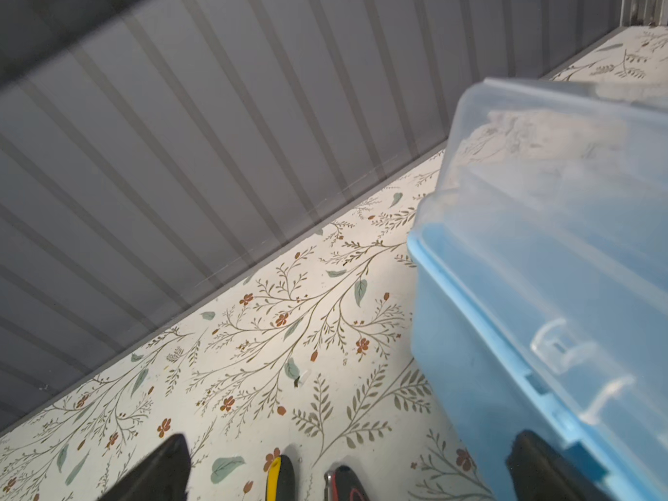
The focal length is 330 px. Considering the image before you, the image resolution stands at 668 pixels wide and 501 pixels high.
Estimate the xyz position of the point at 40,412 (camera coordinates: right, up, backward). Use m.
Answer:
(-0.390, -0.202, -0.451)

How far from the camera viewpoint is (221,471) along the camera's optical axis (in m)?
0.263

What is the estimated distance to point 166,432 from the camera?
12.59 inches

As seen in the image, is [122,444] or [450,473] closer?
[450,473]

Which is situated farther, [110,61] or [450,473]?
[110,61]

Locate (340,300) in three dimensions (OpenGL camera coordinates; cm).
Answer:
(0.8, -4.8, -33.1)

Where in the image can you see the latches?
(561, 345)

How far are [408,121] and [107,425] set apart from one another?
50.0cm

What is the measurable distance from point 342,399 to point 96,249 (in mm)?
358

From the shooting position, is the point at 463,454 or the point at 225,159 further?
the point at 225,159

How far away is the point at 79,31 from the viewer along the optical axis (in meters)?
0.324

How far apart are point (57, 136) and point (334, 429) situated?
385 mm

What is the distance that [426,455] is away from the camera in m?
0.202

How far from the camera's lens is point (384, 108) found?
436 millimetres

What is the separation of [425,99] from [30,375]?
0.651 m

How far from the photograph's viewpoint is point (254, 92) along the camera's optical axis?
0.386 m

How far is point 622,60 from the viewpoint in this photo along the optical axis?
0.385 meters

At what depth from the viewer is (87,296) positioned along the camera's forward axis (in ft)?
1.459
